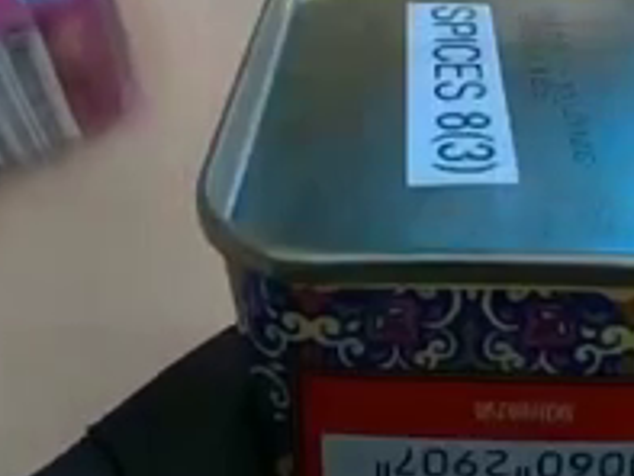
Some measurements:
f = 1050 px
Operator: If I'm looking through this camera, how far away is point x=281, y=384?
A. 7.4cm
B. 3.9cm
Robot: A
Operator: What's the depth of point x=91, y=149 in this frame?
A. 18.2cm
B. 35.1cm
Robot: A
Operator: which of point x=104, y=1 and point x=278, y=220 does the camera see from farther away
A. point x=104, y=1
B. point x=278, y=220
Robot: A
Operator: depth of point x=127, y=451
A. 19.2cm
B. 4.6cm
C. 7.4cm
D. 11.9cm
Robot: C
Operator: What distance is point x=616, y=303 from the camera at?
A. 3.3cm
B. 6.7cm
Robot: B
